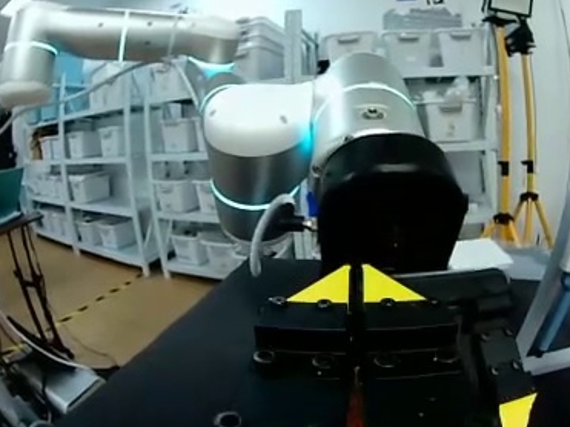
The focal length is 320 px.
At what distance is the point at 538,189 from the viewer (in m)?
1.842

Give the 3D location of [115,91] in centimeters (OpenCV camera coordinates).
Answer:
(-144.8, -89.7, 228.7)

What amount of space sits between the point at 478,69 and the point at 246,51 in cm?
138.9

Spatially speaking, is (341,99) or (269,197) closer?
(341,99)

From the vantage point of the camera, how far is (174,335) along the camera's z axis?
465 mm

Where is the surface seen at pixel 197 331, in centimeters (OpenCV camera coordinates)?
(-14.5, 18.9, 48.3)

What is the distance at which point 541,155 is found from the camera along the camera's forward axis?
1.778 metres

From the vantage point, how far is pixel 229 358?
412 mm

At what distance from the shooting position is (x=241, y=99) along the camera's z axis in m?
0.284

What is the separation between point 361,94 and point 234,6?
2.681 m

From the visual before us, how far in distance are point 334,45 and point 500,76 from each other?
94.0 cm

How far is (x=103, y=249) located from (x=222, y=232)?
1352mm

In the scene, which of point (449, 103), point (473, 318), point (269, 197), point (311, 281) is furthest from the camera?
point (449, 103)

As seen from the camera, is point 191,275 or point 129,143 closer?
point 129,143

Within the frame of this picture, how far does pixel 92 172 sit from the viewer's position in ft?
10.045

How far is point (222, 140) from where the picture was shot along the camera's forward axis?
0.914 ft

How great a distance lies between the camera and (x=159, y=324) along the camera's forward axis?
1.825 metres

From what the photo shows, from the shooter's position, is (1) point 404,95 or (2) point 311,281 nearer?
(1) point 404,95

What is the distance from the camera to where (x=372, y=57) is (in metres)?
0.307

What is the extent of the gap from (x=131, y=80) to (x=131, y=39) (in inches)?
81.66

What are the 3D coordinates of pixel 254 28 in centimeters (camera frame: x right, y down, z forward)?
(-23.8, -111.8, 177.4)

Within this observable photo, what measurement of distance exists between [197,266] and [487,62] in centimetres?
238.4

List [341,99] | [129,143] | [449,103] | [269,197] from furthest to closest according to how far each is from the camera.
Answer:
[129,143] > [449,103] > [269,197] > [341,99]
